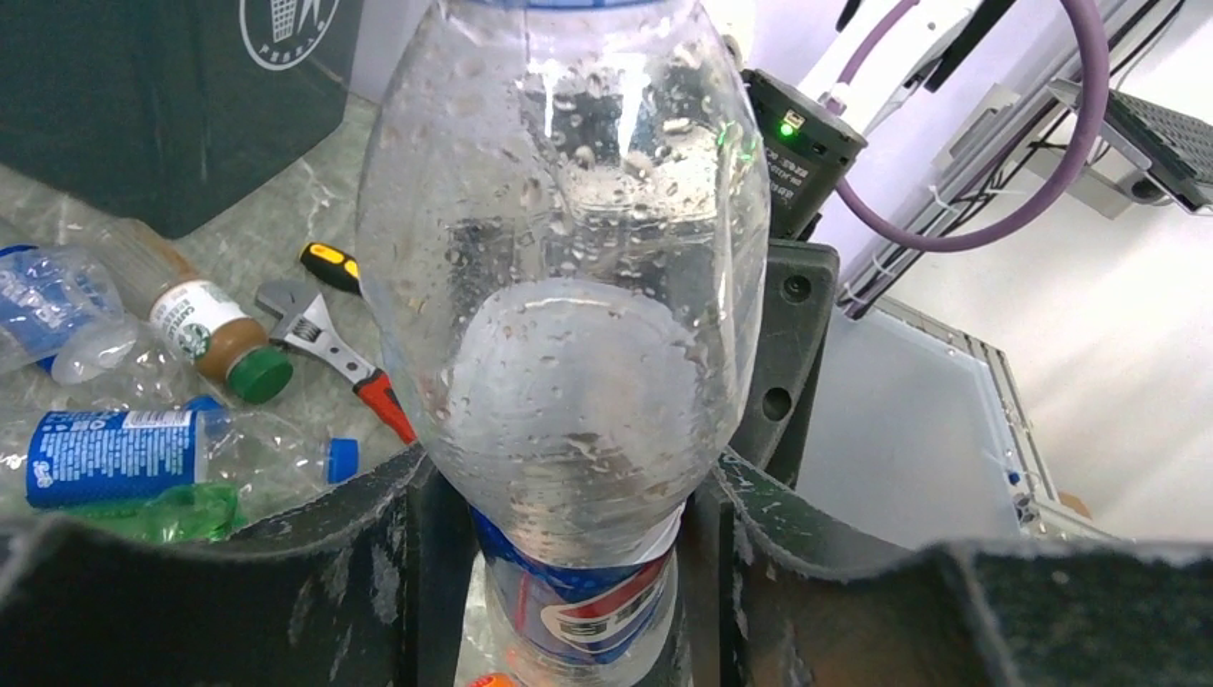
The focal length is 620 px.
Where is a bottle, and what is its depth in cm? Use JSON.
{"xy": [199, 321], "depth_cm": 42.4}
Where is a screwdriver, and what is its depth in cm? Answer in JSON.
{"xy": [331, 264], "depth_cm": 52.6}
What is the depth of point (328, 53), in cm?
56.1
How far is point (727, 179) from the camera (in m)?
0.08
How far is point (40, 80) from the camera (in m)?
0.42
